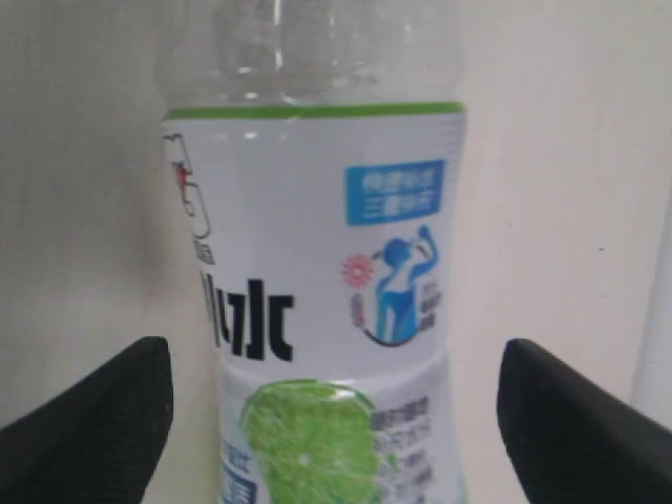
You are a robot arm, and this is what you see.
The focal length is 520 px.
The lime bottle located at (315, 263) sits 33 mm from the gripper's fingertips.
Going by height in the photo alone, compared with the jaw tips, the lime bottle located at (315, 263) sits higher.
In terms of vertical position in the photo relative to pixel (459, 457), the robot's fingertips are further up.
